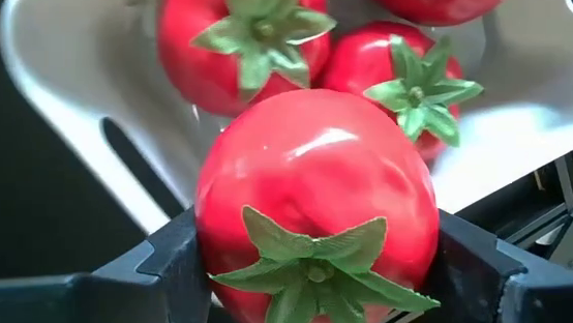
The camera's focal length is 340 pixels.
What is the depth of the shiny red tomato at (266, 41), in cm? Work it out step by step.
Real span ≈ 6.1 cm
Endpoints: (158, 41), (329, 41)
Span in the image = 329 − 158 = 171 px
Depth = focal length × real span ÷ span in the image = 340 × 6.1 ÷ 171 = 12.1 cm
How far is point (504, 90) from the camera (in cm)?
15.3
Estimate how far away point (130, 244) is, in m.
0.210
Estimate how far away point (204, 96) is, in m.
0.125
